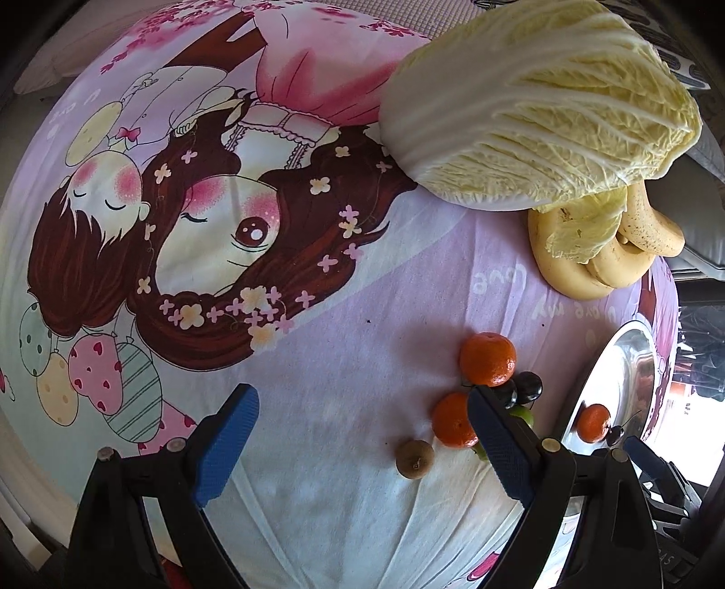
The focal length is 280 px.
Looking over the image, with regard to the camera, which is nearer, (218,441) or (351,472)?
(218,441)

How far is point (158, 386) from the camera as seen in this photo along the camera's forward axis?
0.576 ft

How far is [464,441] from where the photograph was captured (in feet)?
0.633

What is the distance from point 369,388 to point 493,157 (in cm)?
17.9

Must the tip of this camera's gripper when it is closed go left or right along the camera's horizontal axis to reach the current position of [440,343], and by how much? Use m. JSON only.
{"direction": "right", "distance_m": 0.064}

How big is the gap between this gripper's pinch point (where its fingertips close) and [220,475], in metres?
0.079

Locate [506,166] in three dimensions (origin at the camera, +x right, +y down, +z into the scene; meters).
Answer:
(0.078, -0.077, 0.121)

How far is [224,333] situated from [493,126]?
0.217 meters

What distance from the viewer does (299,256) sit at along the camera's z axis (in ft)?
0.659

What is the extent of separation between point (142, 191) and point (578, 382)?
49.1 cm

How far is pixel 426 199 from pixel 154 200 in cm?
23.4

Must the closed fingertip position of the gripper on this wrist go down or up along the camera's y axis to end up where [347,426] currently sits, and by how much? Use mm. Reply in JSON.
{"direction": "down", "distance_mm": 57}

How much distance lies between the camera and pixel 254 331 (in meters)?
0.193

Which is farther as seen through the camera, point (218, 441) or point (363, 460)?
point (363, 460)

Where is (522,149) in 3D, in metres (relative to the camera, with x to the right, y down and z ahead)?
(0.079, -0.080, 0.105)

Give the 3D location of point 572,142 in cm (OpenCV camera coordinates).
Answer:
(9.5, -7.6, 8.1)

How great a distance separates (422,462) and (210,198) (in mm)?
269

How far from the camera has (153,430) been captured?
171 millimetres

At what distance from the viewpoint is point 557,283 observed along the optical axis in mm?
235

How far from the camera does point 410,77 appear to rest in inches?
4.87

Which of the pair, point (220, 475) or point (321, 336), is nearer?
point (220, 475)

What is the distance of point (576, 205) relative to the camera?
13.4 centimetres

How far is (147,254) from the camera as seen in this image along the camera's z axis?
0.176 metres

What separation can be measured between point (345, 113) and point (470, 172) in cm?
14.0

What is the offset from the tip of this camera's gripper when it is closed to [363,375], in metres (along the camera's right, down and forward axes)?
(0.001, 0.015, 0.078)
